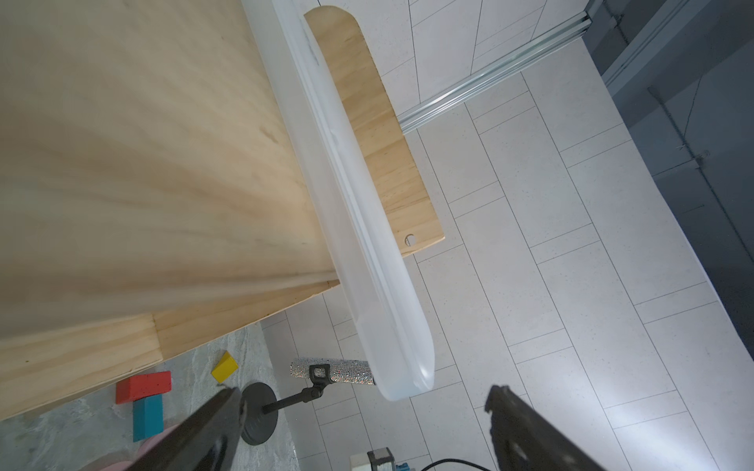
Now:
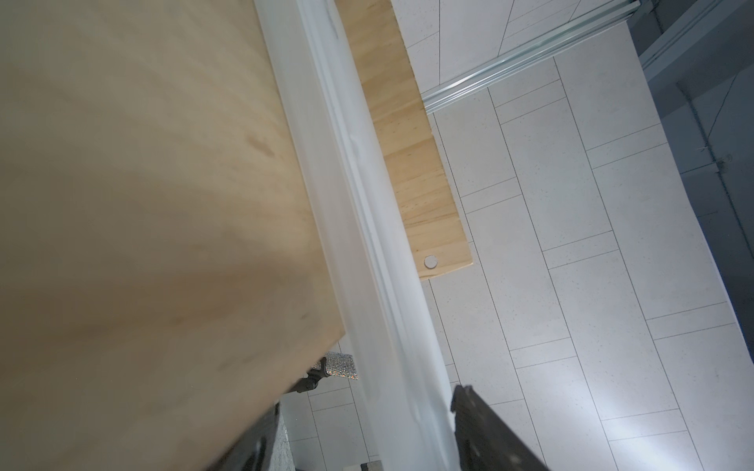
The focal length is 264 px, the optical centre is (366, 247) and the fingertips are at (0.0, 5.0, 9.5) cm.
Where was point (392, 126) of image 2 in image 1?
[371, 132]
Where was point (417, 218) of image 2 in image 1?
[396, 204]
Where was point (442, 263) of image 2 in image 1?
[420, 240]
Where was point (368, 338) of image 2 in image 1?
[356, 282]
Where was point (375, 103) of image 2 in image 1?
[356, 115]
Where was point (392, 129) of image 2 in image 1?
[370, 134]
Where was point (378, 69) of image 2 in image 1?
[356, 88]
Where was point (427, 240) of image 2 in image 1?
[406, 221]
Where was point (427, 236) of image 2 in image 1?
[405, 218]
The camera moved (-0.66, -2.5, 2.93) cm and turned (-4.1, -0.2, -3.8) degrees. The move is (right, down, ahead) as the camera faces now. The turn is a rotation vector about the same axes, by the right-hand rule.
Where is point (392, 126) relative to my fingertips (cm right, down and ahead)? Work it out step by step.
In image 1: (371, 132)
Lens distortion: small, but non-square pixels can throw off triangulation
Depth by eye ≈ 16.6 cm
Right of the camera ≈ 1.7 cm
Down from the camera ≈ -7.1 cm
Offset = (right, down, depth) − fingertips = (1.7, -7.1, 16.6) − (0.0, 5.0, 9.5) = (1.7, -12.1, 7.1) cm
If I closed now, would that point be between the fingertips? no
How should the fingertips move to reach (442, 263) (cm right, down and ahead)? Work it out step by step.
In image 1: (420, 240)
Lens distortion: small
Without the rotation = (420, 240) rotated by (4.1, 0.2, 3.8) degrees = (422, 225)
Parallax in y = 225 − 263 = -38 px
Pixels from centre = 225 − 247 = -22 px
Depth = (focal length × move down − pixels from centre × move ahead) ÷ parallax = (264 × (-2.5) − (-22) × 2.93) ÷ (-38) = (-660 − (-64.46)) ÷ (-38) = -595.54 ÷ (-38) = 15.7 cm
Right of the camera = (x − centre x) × depth ÷ focal length = (442 − 366) × 15.7 ÷ 264 = 4.5 cm
Down from the camera = (y − centre y) × depth ÷ focal length = (263 − 247) × 15.7 ÷ 264 = 1.0 cm
Offset = (right, down, depth) − fingertips = (4.5, 1.0, 15.7) − (0.0, 5.0, 9.5) = (4.5, -4.0, 6.2) cm
If I closed now, would that point be between the fingertips? no
